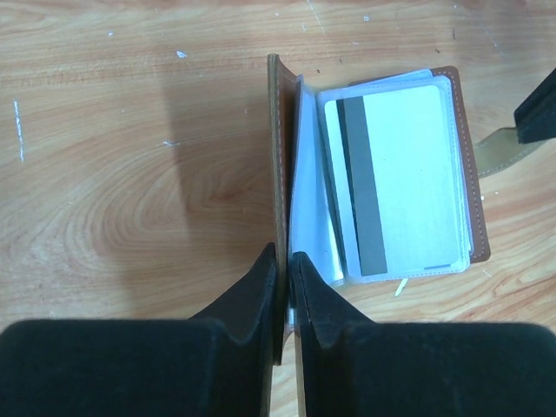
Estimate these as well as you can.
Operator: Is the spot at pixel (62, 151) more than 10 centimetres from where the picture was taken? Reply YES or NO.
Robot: YES
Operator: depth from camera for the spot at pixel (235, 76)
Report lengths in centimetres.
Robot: about 17.6 centimetres
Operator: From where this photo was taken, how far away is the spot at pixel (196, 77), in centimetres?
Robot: about 17.0 centimetres
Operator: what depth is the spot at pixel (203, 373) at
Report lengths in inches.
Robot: about 1.3 inches
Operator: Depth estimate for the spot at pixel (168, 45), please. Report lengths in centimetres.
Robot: about 16.5 centimetres
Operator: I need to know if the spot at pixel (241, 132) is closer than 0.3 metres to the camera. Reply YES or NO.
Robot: YES
